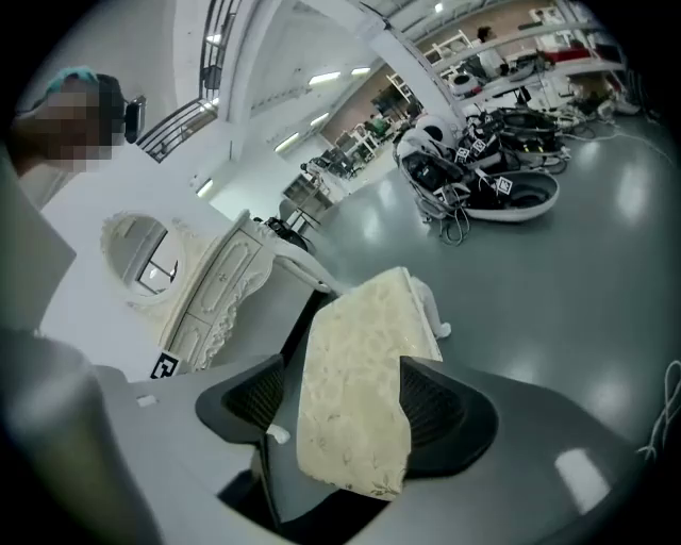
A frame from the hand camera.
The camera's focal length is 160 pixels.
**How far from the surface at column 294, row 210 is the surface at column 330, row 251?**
1.33 m.

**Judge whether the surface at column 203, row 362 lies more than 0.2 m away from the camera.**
Yep.

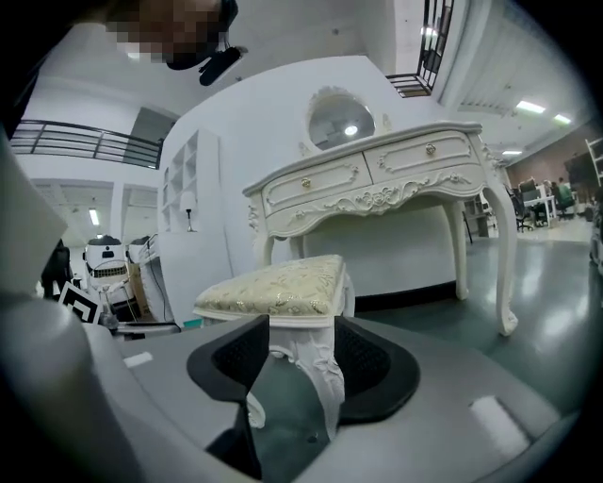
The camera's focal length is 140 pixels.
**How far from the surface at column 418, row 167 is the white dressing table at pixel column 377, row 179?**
0.13 m.

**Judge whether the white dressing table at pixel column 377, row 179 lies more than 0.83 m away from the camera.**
Nope.

